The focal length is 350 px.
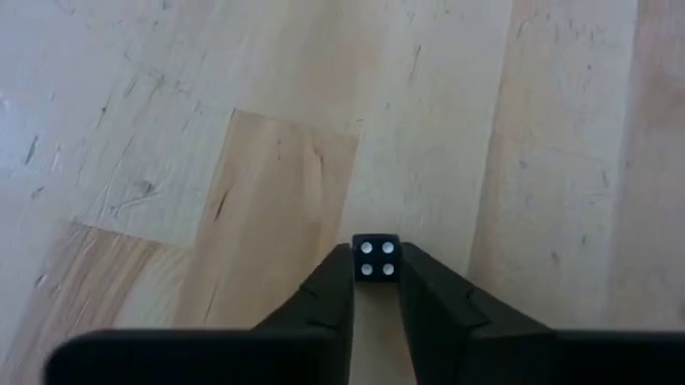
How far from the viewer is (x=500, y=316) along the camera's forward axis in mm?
62

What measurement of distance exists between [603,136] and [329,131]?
0.093 meters

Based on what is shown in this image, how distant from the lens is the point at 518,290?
10.8cm

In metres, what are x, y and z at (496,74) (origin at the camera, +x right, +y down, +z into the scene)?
(0.051, -0.041, 0.117)

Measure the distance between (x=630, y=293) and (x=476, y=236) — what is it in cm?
5.3

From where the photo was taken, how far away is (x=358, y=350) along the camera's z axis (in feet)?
0.342

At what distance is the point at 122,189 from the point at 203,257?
0.033 m

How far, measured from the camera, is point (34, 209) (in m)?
0.105

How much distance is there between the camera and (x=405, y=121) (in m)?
0.114

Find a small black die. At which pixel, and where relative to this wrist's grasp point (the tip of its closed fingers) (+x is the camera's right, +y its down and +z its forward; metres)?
[376,258], offset (-0.001, -0.001, -0.007)

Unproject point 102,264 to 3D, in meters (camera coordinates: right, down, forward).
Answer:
(-0.074, 0.021, 0.104)

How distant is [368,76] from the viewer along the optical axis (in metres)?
0.115

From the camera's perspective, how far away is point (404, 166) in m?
0.112

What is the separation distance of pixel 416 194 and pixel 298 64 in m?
0.058

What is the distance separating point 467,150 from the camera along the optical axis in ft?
0.372
